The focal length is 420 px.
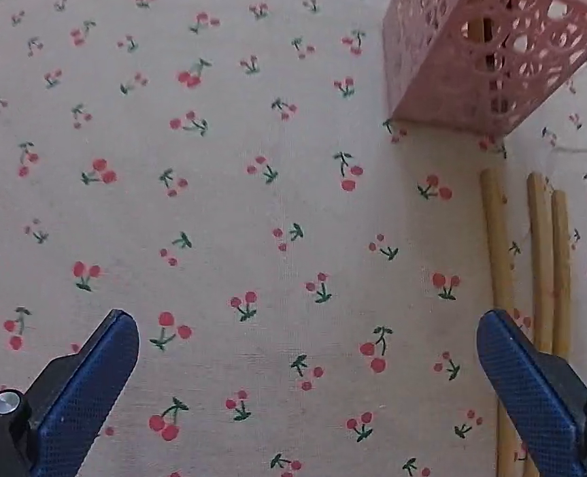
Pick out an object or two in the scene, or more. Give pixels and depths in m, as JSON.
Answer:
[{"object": "cherry-print tablecloth", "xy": [173, 162], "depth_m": 0.177}, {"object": "pink perforated holder", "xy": [501, 26], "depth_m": 0.123}]

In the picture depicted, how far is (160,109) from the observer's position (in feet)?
0.601

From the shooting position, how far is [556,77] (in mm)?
146

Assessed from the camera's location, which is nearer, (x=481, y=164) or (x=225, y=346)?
(x=225, y=346)

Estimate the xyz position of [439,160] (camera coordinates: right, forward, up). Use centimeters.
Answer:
(7.1, 19.2, 3.7)

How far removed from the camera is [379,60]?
205 mm

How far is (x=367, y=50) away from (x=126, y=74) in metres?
0.127

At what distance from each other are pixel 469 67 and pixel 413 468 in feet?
0.547

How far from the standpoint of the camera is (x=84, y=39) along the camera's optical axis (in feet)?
0.623

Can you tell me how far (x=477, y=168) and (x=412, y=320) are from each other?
3.33 inches

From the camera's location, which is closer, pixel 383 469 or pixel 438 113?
pixel 383 469

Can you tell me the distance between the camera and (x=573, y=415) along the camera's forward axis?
0.063 meters

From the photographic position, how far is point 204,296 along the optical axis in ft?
0.536

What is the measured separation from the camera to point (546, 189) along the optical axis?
0.642 feet

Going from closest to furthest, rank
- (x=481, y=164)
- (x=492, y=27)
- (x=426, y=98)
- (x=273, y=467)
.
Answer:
(x=492, y=27) → (x=273, y=467) → (x=426, y=98) → (x=481, y=164)

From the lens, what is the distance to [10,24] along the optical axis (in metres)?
0.188

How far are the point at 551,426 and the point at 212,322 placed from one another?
12.5 cm

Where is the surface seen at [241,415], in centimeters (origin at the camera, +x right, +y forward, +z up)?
(-2.1, 15.2, -6.9)
